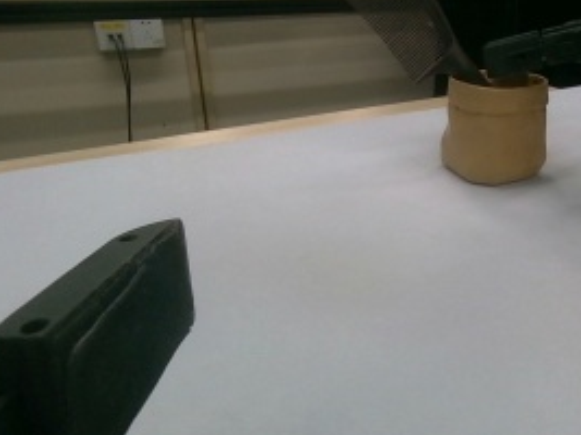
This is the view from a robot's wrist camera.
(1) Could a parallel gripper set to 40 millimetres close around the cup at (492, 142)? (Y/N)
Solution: N.
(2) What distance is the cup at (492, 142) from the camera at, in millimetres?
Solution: Close to 357 millimetres.
